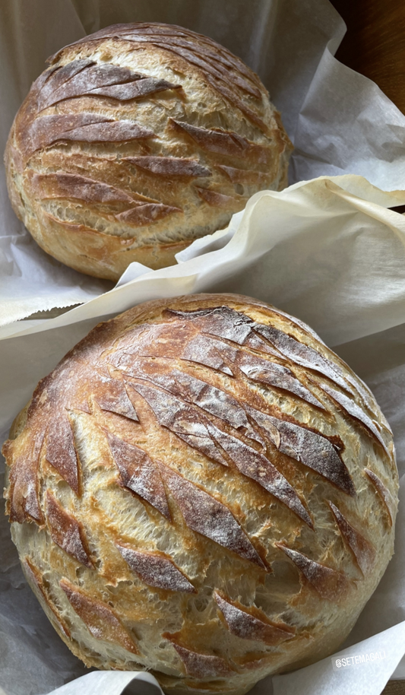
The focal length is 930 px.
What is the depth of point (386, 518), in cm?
59.4
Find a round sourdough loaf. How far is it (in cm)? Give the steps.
Location: (140, 146)
Edge pixels: (12, 203), (267, 93)
Span in pixels = sqrt((267 - 12)^2 + (203 - 93)^2) = 278 px
Real span: about 20.5 cm
Distance from the camera = focal length * real span / span in pixels = 930 * 20.5 / 278 = 68.6 cm
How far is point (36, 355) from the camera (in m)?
0.69
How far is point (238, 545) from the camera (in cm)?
54.7
